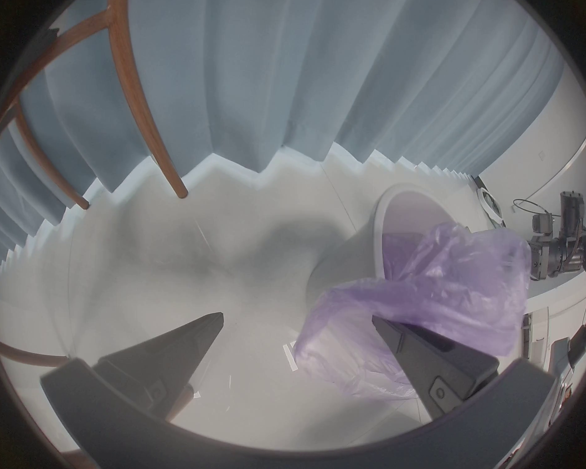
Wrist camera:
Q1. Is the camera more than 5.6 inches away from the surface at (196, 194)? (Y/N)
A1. Y

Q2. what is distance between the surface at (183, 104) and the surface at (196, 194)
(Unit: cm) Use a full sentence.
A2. Taking depth into account, the surface at (183, 104) and the surface at (196, 194) are 20.4 centimeters apart.

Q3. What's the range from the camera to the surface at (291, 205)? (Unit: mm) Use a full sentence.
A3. The depth of the surface at (291, 205) is 401 millimeters.

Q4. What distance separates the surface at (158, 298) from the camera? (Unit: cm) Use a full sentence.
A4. The surface at (158, 298) appears at a camera distance of 24.2 centimeters.

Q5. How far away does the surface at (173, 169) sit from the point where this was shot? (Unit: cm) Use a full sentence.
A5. The camera is separated from the surface at (173, 169) by 26.4 centimeters.

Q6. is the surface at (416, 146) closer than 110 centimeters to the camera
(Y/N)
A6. Y

